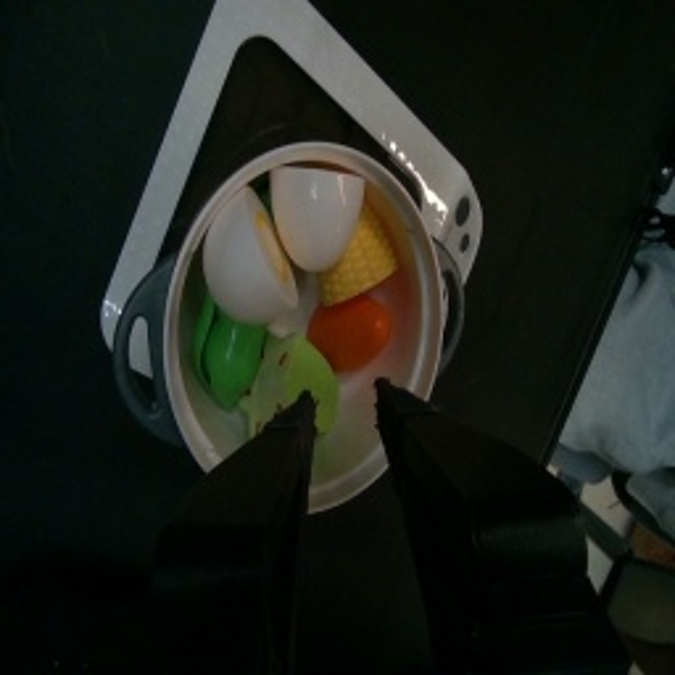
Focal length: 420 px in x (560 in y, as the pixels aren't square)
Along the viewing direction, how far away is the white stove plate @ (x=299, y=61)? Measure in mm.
206 mm.
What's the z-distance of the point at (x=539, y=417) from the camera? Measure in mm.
Roughly 345 mm.
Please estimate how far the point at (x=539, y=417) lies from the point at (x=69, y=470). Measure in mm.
339 mm or so.
